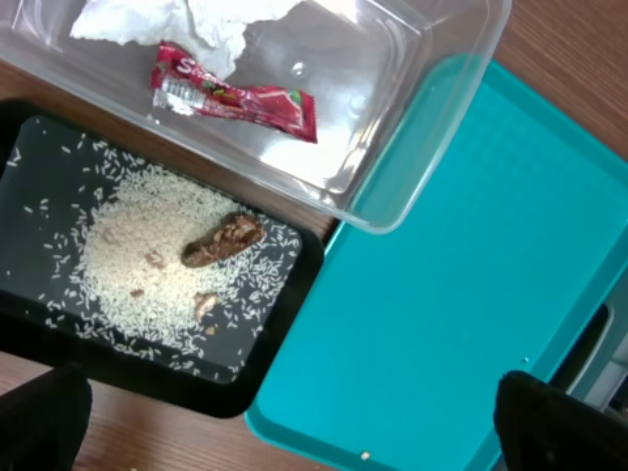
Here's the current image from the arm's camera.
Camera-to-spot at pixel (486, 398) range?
47.8cm
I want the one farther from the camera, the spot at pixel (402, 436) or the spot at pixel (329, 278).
The spot at pixel (402, 436)
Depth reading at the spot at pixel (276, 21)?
33.7cm
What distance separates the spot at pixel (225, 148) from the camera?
35.4cm
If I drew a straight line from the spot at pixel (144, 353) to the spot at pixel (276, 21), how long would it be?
30.8cm
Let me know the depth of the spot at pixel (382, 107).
37.5cm
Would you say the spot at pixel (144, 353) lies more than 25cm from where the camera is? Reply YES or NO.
YES
